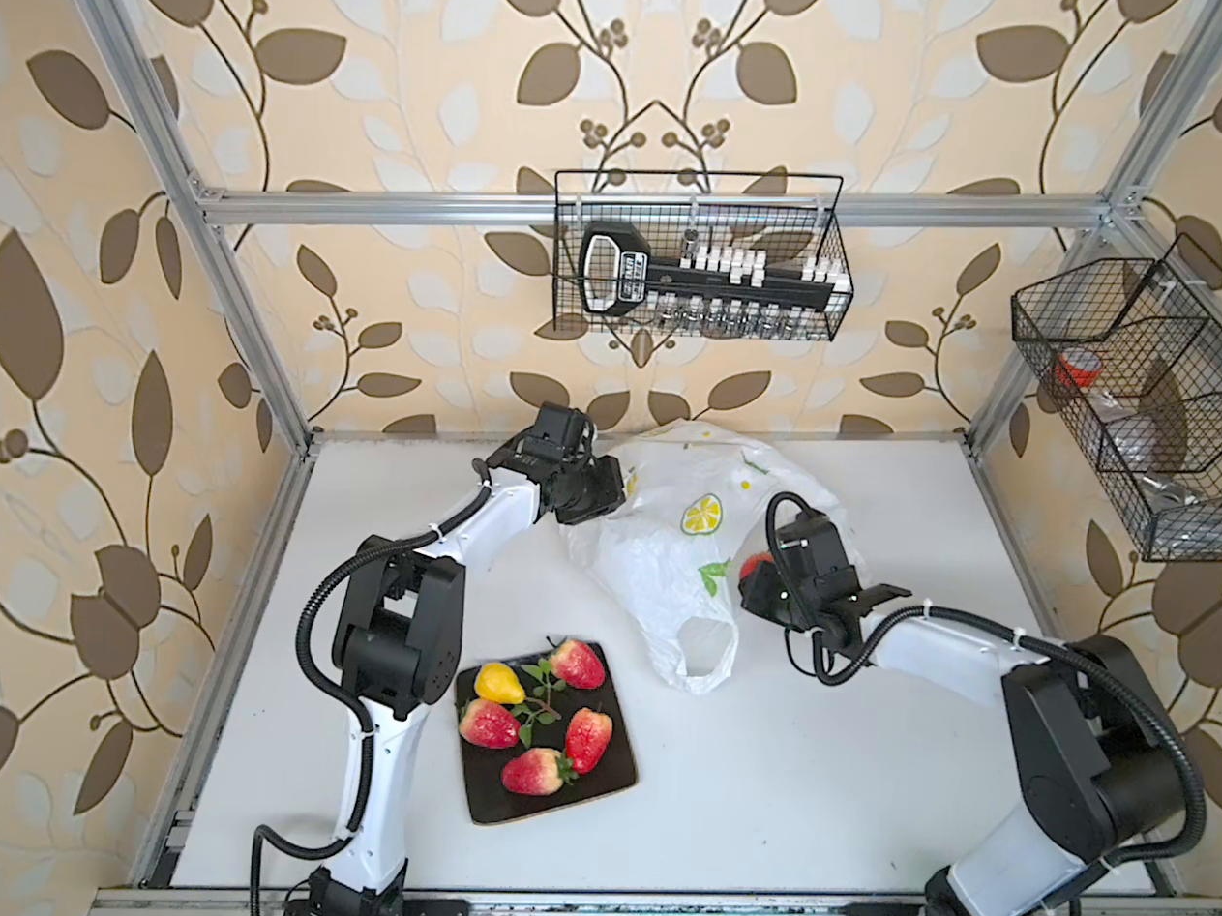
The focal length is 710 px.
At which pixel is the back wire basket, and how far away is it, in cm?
(645, 269), 85.2 cm
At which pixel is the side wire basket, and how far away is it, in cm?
(1215, 440), 73.9 cm
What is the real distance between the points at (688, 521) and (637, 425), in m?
0.372
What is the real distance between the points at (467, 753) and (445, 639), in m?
0.339
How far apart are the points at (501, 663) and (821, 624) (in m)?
0.427
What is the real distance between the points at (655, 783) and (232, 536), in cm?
68.3
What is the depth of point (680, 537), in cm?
90.0
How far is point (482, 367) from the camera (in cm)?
115.7
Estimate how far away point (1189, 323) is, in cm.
78.0
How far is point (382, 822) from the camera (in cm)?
62.5
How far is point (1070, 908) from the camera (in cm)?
70.1
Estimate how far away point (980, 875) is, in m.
0.616
